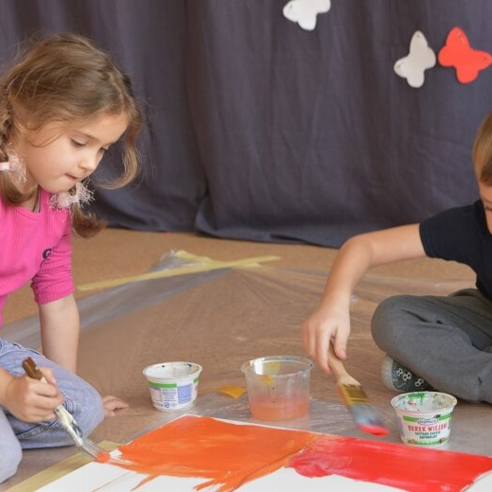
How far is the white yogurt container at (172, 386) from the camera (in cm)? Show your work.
Edges: (142, 371), (202, 371)
True span ≈ 10.2 cm
Span in pixels = 202 − 142 = 60 px
Focal length ≈ 1780 px
Distance from the camera = focal length × true span / span in pixels = 1780 × 10.2 / 60 = 302.6 cm
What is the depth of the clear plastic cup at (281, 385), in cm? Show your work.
Edges: (241, 368), (312, 368)
True span ≈ 11.9 cm
Span in pixels = 312 − 241 = 71 px
Distance from the camera = focal length × true span / span in pixels = 1780 × 11.9 / 71 = 298.3 cm
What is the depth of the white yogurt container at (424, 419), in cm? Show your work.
Edges: (390, 403), (457, 403)
True span ≈ 10.4 cm
Span in pixels = 457 − 390 = 67 px
Distance from the camera = focal length × true span / span in pixels = 1780 × 10.4 / 67 = 276.3 cm
